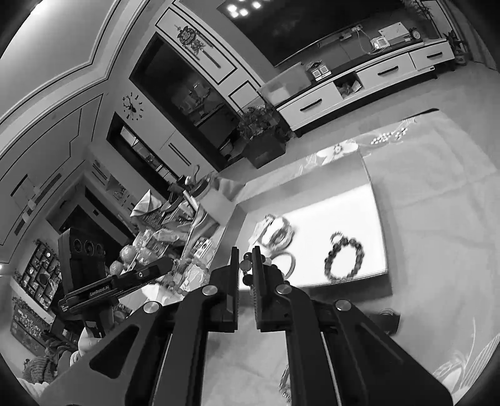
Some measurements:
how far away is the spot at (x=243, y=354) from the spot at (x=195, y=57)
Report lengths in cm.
245 cm
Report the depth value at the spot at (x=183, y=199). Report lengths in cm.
69 cm
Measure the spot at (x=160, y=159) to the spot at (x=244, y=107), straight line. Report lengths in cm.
189 cm
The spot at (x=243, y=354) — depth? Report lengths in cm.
22 cm
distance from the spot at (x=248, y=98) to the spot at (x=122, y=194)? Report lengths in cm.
343 cm
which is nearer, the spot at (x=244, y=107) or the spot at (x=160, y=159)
the spot at (x=244, y=107)
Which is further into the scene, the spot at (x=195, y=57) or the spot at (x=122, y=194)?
the spot at (x=122, y=194)
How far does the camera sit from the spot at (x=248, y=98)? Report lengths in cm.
191 cm
